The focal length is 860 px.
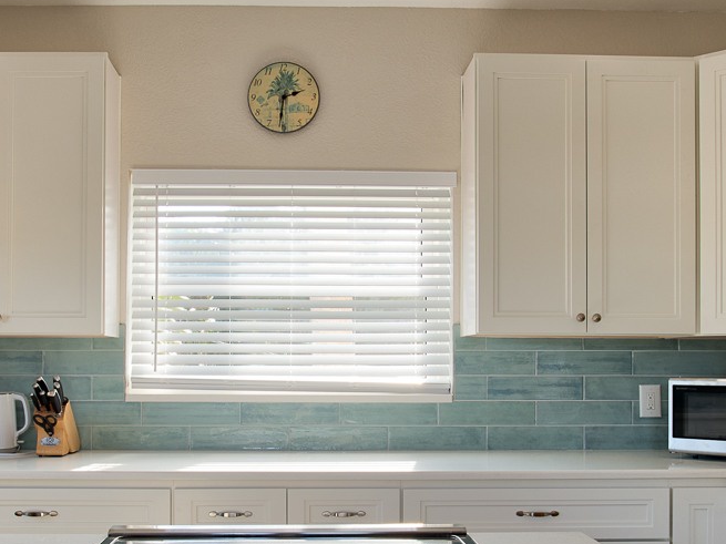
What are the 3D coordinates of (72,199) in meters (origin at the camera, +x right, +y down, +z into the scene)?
(-1.03, -0.25, 3.01)

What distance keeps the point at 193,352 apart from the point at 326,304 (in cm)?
56

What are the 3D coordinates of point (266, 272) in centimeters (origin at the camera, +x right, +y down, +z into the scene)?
(-38, 1, 337)

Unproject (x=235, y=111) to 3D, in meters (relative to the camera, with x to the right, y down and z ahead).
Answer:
(-0.51, -0.62, 3.42)

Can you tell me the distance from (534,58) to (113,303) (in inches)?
69.8

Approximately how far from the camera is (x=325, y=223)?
134 inches

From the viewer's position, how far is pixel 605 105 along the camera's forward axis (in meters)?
3.24

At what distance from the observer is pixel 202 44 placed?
3.43 meters

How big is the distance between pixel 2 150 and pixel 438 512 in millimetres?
1968

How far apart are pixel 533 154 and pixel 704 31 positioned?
97cm

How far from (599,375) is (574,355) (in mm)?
126

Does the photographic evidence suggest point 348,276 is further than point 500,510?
Yes

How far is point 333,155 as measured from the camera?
343 cm

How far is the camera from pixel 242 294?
132 inches

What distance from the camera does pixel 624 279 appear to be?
317cm

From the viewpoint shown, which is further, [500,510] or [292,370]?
[292,370]

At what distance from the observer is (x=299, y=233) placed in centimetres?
340

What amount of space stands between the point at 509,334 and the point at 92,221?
1540 mm

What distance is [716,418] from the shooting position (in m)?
3.05

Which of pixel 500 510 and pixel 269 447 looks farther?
pixel 269 447

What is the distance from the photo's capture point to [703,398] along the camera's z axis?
308 centimetres
